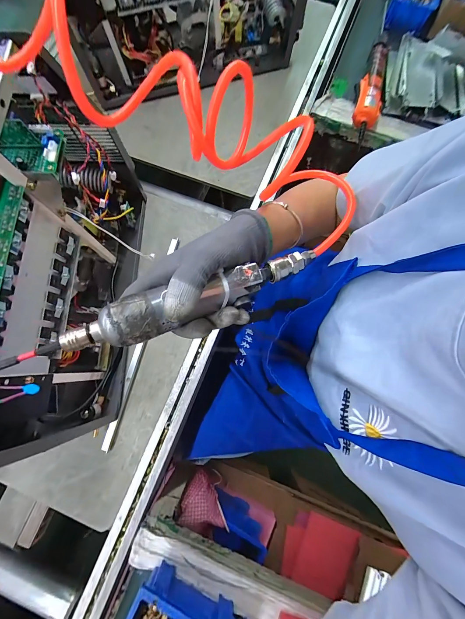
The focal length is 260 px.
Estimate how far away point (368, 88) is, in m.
0.529
